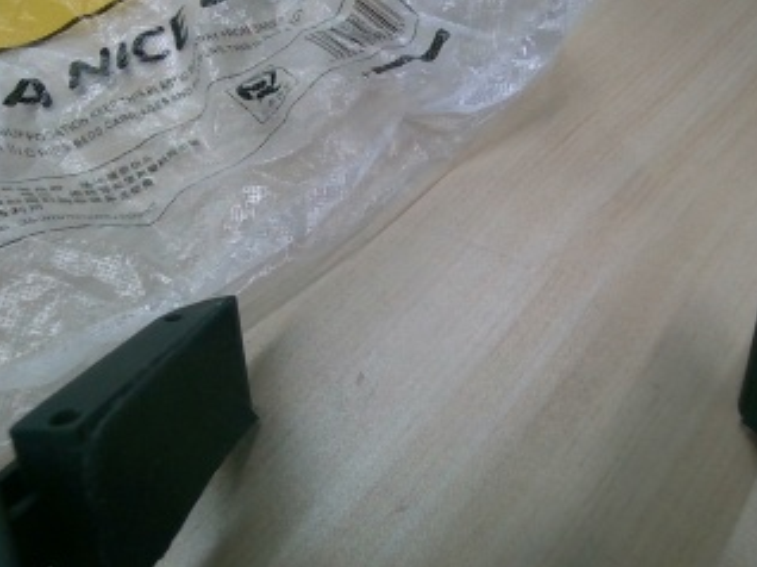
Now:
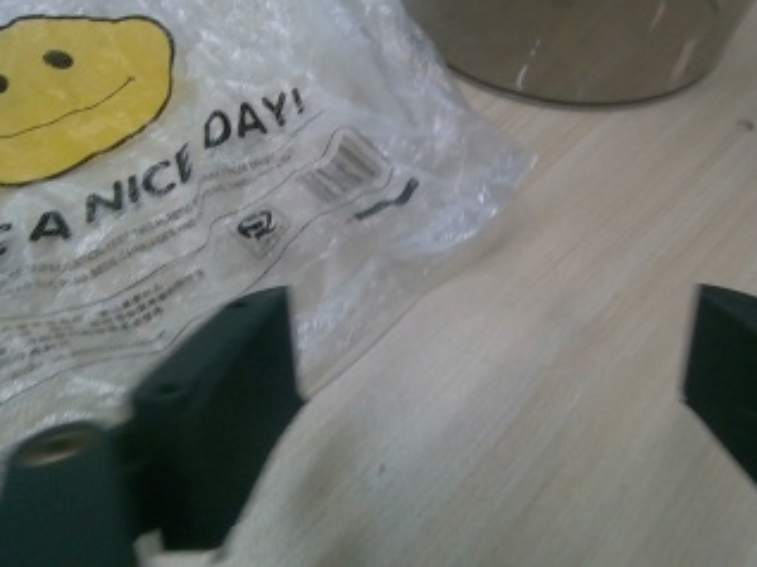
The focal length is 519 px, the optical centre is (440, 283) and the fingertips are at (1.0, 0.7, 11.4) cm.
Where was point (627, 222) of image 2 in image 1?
[680, 77]
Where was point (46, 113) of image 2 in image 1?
out of view
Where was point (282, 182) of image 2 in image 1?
[289, 43]
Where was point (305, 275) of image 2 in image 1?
[314, 135]
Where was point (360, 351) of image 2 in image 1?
[381, 224]
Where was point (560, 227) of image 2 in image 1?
[613, 82]
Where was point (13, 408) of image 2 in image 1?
out of view
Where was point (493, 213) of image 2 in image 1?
[539, 66]
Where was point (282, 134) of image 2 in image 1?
out of view
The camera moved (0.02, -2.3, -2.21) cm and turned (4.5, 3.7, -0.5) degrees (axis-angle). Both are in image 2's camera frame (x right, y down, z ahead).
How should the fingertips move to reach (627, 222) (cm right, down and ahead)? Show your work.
In image 1: (680, 77)
Lens distortion: small
Without the rotation = (680, 77) rotated by (-4.5, -3.7, 0.5) degrees = (636, 129)
Parallax in y = 129 − 222 = -93 px
Pixels from centre = 129 − 283 = -154 px
Depth = (focal length × move down − pixels from centre × move ahead) / parallax = (519 × (-2.3) − (-154) × (-2.21)) / (-93) = (-1193.7 − 340.34) / (-93) = -1534.04 / (-93) = 16.5 cm
Right of the camera = (x − centre x) × depth / focal length = (627 − 440) × 16.5 / 519 = 5.9 cm
Down from the camera = (y − centre y) × depth / focal length = (222 − 283) × 16.5 / 519 = -1.9 cm
Offset = (right, down, depth) − fingertips = (5.9, -1.9, 16.5) − (1.0, 0.7, 11.4) = (4.9, -2.6, 5.1) cm
Between the fingers? no
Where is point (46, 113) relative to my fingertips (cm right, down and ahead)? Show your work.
In image 1: out of view, so can't triangulate
Estimated depth ≈ 17.2 cm
Right of the camera ≈ -13.2 cm
Down from the camera ≈ -5.7 cm
Offset = (right, down, depth) − fingertips = (-13.2, -5.7, 17.2) − (1.0, 0.7, 11.4) = (-14.2, -6.4, 5.8) cm
Between the fingers? no
